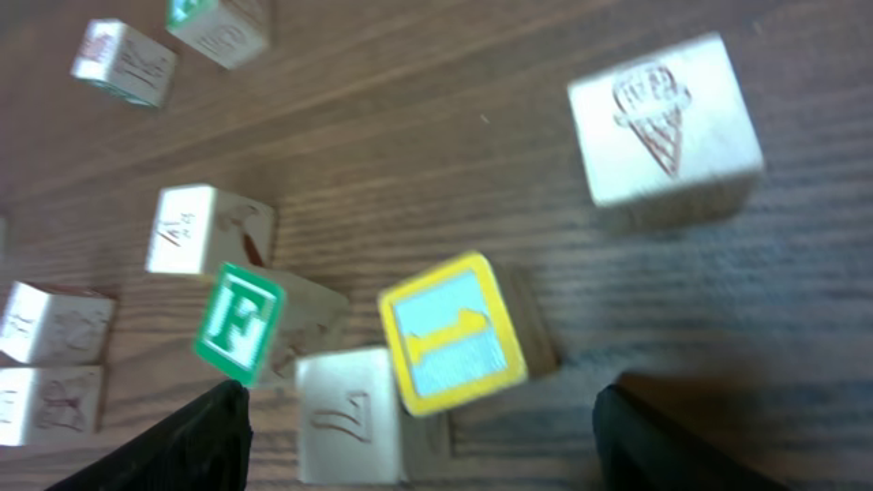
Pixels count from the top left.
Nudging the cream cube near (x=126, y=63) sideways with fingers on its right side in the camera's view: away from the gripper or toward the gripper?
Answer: away from the gripper
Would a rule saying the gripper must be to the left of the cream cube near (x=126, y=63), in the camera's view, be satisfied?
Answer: no
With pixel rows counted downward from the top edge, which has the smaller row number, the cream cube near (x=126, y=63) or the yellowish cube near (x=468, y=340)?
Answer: the cream cube
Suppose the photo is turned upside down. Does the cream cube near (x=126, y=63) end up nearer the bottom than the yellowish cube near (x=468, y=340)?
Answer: yes
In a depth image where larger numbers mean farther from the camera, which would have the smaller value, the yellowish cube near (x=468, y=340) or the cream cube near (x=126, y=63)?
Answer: the yellowish cube
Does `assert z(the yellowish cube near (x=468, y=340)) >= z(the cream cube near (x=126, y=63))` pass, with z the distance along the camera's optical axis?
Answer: no
